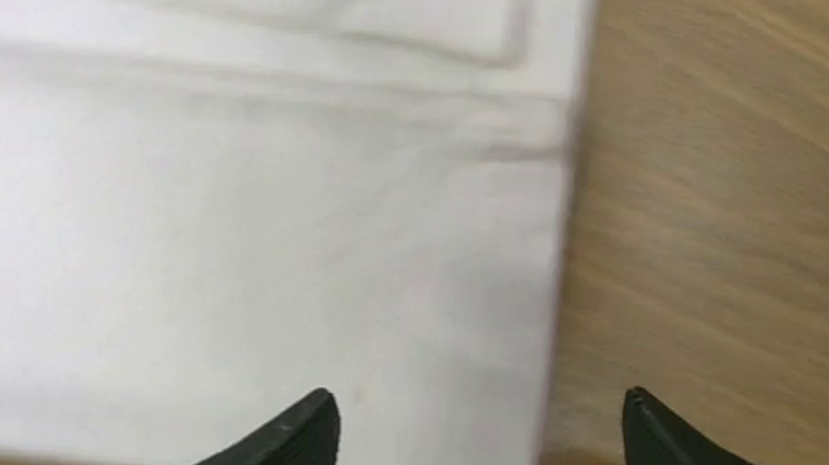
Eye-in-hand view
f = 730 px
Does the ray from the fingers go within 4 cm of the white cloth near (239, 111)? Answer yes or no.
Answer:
No.
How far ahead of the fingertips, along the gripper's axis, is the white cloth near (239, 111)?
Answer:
Looks like 7.2 cm.
